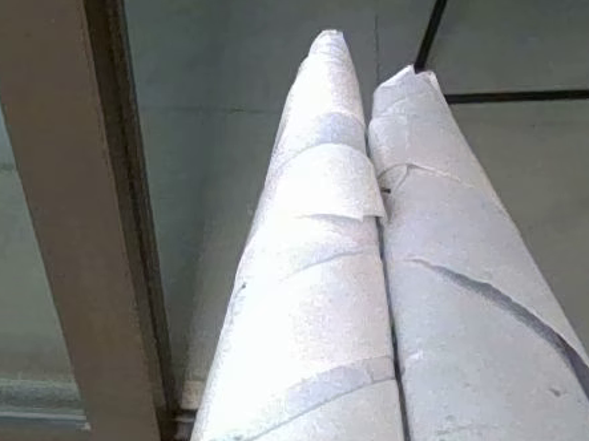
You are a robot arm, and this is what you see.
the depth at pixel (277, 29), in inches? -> The camera is 70.2 inches from pixel (277, 29).
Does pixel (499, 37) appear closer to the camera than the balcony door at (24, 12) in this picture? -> No.
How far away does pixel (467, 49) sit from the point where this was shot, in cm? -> Roughly 172.8 centimetres.
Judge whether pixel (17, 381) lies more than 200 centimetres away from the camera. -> No.
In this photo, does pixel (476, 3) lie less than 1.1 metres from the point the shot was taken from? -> No.
